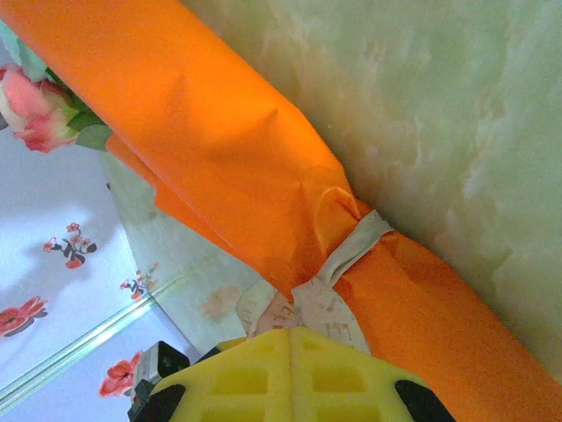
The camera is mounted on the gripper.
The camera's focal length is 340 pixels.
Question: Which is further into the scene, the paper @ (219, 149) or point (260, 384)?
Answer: From the camera's viewpoint, the farther of the paper @ (219, 149) and point (260, 384) is the paper @ (219, 149).

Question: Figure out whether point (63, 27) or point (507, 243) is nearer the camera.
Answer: For point (507, 243) versus point (63, 27), closer to the camera is point (507, 243).

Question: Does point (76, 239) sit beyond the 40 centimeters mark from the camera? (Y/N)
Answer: Y

